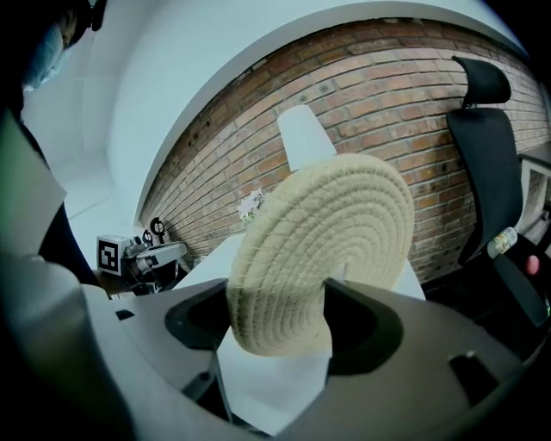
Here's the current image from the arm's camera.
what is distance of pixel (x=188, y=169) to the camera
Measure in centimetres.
It's about 72.7 centimetres away.
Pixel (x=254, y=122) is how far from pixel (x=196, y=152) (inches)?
About 16.3 inches, straight-line.
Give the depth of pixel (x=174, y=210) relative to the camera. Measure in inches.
39.6 inches.
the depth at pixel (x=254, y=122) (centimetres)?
Around 48.2 centimetres.
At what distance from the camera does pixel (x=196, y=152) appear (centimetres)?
It's roughly 64.8 centimetres from the lens.
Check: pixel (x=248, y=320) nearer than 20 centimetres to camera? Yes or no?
yes
